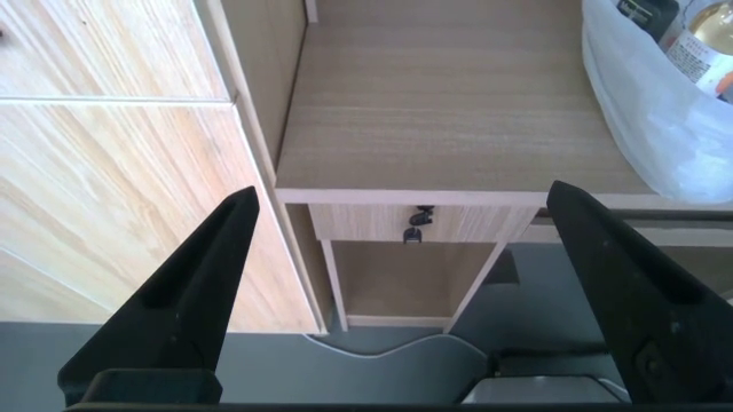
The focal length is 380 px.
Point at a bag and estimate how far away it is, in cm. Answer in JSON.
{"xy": [670, 124], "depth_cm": 37.0}
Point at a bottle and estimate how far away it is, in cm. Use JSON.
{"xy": [701, 50], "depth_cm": 37.7}
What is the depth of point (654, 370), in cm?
8.3
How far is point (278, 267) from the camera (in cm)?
62.6
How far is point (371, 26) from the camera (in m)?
0.591
